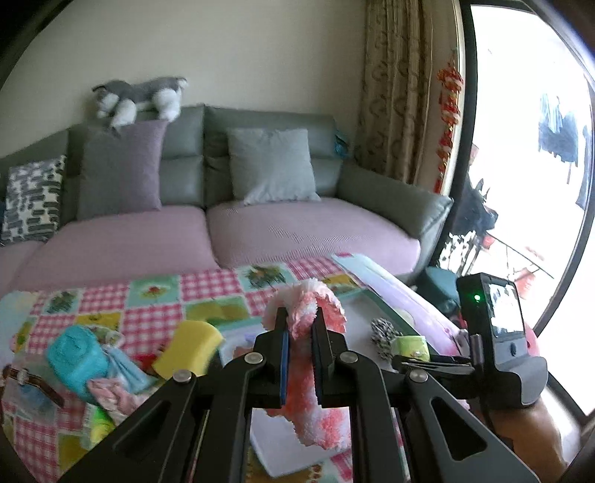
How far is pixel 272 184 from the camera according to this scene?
88.9 cm

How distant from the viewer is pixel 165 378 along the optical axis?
20.3 centimetres

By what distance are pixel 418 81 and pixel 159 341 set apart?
1.557 metres

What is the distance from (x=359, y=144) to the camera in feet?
4.987

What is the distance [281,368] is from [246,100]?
1.405 m

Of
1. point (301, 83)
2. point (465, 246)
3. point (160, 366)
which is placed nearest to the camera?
point (160, 366)

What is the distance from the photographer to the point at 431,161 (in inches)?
40.35

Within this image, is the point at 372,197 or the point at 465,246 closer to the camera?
the point at 372,197

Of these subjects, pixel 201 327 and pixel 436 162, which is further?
pixel 436 162

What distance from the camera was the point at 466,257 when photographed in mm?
1308

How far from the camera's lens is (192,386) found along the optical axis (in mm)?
61

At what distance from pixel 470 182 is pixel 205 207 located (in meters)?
1.525

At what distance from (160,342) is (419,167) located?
1.364m

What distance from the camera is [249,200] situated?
868 millimetres

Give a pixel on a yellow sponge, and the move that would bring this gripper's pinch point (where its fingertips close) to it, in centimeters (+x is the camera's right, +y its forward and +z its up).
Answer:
(187, 347), offset (-12.9, 10.4, -7.5)

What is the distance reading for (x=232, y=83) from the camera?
991 millimetres

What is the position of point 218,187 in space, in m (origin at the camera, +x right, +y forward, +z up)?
(-0.342, 0.939, 0.304)

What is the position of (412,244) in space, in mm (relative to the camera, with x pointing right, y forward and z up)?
(466, 830, 46)
